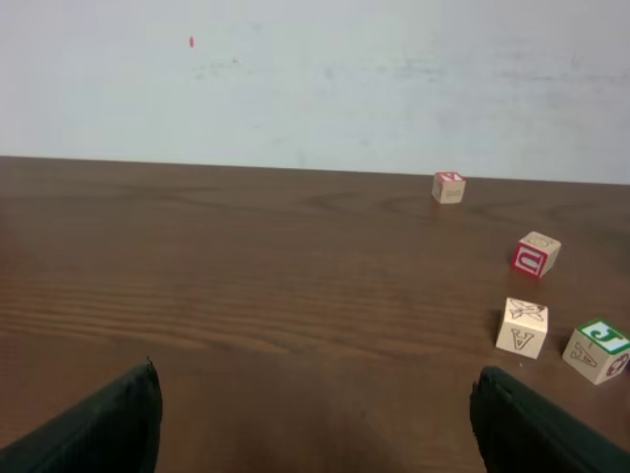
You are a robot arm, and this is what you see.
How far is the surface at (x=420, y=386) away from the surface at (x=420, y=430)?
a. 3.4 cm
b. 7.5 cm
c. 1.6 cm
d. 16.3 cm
a.
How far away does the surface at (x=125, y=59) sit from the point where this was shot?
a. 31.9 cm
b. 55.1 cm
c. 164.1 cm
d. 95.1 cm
b.
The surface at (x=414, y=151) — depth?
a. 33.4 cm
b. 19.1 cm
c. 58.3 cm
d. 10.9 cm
c.
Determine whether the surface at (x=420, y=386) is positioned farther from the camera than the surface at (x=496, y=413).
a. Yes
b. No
a.
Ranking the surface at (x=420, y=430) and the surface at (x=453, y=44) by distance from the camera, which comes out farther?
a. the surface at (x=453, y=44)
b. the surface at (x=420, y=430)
a.
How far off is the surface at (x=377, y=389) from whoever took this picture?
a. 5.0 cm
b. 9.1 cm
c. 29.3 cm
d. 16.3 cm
c.
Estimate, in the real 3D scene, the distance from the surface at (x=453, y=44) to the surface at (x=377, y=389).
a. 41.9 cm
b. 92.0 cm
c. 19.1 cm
a.
